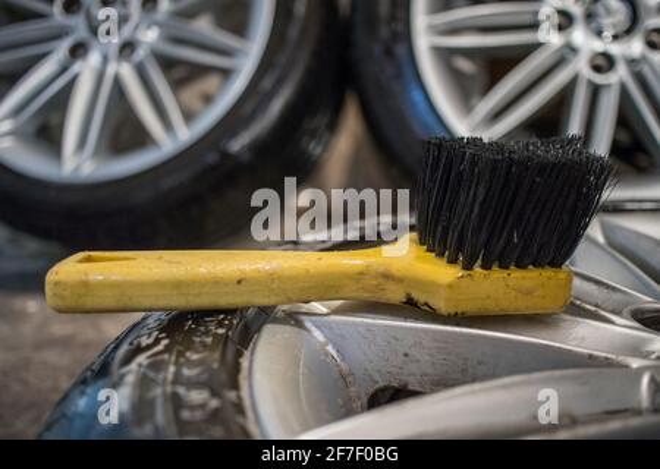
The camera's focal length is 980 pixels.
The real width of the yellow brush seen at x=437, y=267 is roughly 70 mm.
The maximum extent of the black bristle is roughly 85 mm.
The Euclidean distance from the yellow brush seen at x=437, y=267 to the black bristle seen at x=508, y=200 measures 43 mm.
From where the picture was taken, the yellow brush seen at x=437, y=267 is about 430 mm away.
